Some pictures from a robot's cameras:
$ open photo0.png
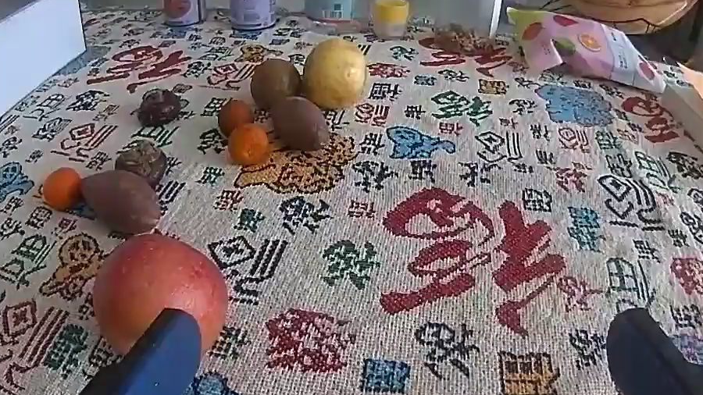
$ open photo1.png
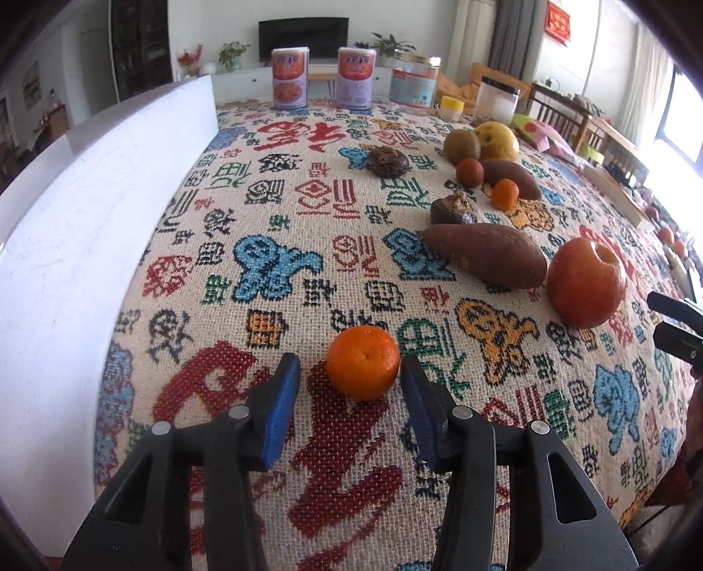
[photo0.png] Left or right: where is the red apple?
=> left
